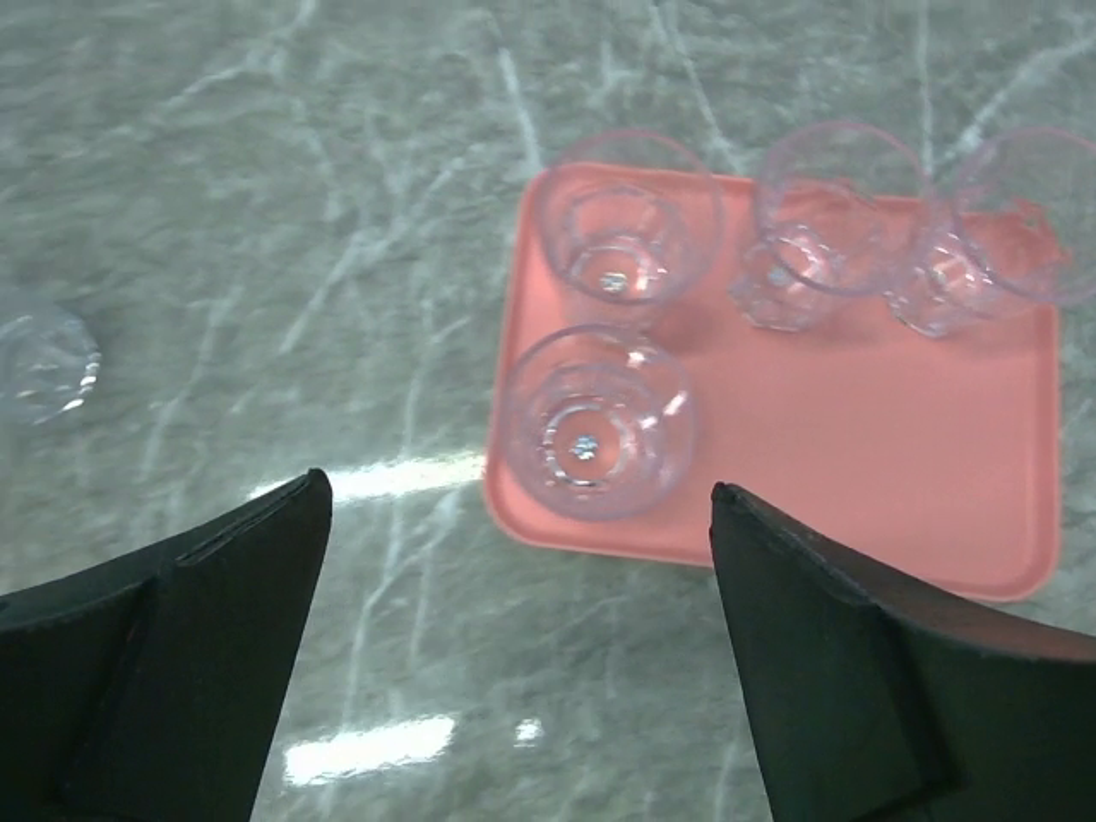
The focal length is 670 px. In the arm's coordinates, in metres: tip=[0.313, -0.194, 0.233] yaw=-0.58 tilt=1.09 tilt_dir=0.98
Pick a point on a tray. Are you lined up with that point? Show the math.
Tray: pixel (908, 444)
Spot straight below the gripper: (523, 530)
Gap right in the picture ≈ 0.213 m
Gap up in the picture ≈ 0.050 m
Picture right, in the arm's axes = (cos(yaw), sin(yaw)) = (cos(-0.58), sin(-0.58)) = (0.836, -0.548)
Picture up, in the arm's axes = (-sin(yaw), cos(yaw)) = (0.548, 0.836)
Move = gap right · picture right + gap up · picture up = 0.213 · (0.836, -0.548) + 0.050 · (0.548, 0.836) = (0.205, -0.075) m
Goal = tip + move = (0.313, -0.194) + (0.205, -0.075) = (0.518, -0.269) m
Length of the move = √(0.205² + (-0.075)²) = 0.218 m
Lined up (within 0.02 m)? 0.218 ≥ 0.02, so no
